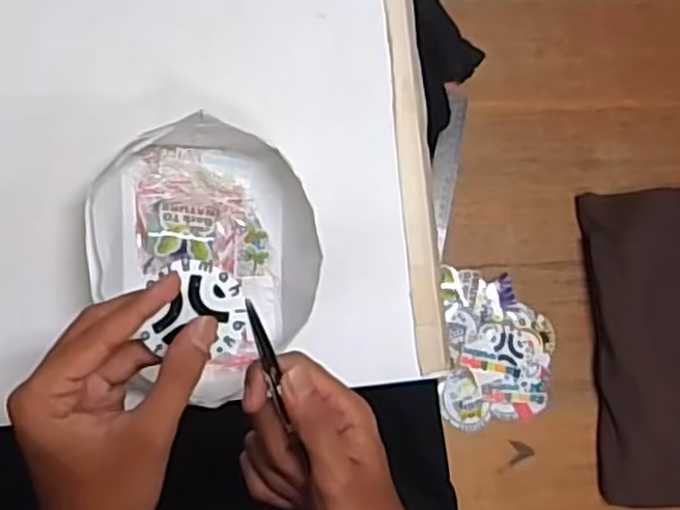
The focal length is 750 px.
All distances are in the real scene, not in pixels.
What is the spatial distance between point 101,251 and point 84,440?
0.18 meters

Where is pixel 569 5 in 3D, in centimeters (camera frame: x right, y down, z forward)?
(26.7, -29.0, 88.5)

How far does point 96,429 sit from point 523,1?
72.1 centimetres

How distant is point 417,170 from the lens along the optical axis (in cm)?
62.7

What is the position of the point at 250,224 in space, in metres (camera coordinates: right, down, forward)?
(-0.069, -0.023, 0.577)

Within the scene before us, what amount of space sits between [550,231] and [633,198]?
0.313ft

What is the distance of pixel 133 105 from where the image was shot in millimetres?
585

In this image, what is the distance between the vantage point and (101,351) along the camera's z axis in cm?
36.6

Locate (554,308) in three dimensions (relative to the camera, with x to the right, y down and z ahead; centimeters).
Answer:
(23.1, 5.8, 82.1)

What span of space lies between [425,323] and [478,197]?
0.25 metres

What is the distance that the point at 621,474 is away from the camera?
2.637 ft

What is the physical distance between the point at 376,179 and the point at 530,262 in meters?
0.28

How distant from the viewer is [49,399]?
35.7 centimetres

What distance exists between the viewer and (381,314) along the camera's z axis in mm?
609

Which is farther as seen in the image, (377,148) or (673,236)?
(673,236)

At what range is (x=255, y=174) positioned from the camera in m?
0.58

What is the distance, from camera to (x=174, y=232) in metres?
0.56

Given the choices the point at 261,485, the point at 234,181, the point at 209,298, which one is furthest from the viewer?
the point at 234,181

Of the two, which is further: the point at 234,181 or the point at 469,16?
the point at 469,16

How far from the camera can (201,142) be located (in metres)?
0.56

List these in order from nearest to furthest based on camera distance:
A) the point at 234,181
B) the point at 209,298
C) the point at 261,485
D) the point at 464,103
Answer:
the point at 209,298
the point at 261,485
the point at 234,181
the point at 464,103

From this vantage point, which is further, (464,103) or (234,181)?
(464,103)

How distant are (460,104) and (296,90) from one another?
26.9cm
